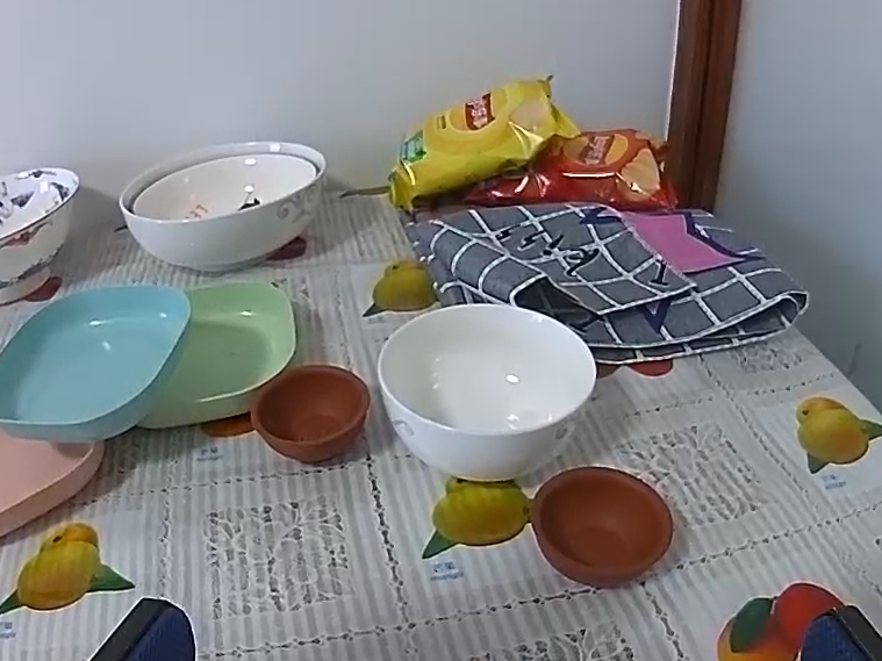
I'd like the real length of the checked cloth @ 602,270, please.
about 28.4 cm

Figure out whether the green plate @ 242,345 or the blue plate @ 85,363 is nearer the camera.
the blue plate

The white bowl @ 488,394 vs the checked cloth @ 602,270, which is nearer the lens?
the white bowl

How far do you reckon the pink plate @ 4,479 is from the green plate @ 242,345?
about 20.1 cm

distance from the checked cloth @ 602,270 to the blue plate @ 85,363?
about 38.8 cm

